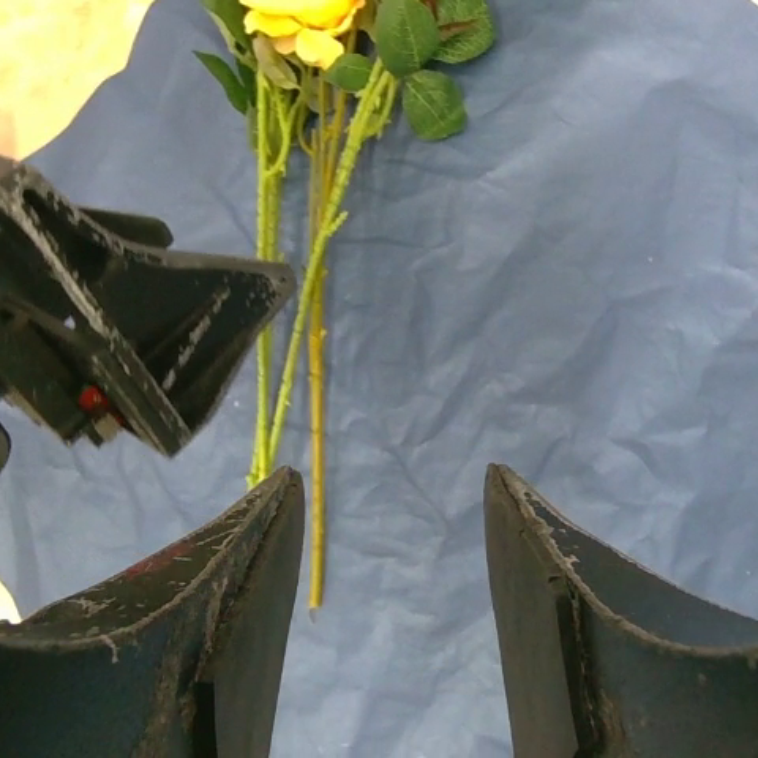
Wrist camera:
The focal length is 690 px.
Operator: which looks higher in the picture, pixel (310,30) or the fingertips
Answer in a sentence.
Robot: Pixel (310,30) is higher in the picture.
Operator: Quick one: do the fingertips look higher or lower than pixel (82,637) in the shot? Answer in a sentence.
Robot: In the shot, the fingertips appear higher than pixel (82,637).
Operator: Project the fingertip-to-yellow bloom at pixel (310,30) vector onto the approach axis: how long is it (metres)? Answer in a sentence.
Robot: The forward offset of the yellow bloom at pixel (310,30) from the gripper's fingertips along the gripper's axis is 0.274 m.
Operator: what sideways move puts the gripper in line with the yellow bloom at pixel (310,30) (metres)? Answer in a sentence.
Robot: Laterally, the yellow bloom at pixel (310,30) lies away from the gripper tips by 0.046 m to the left.
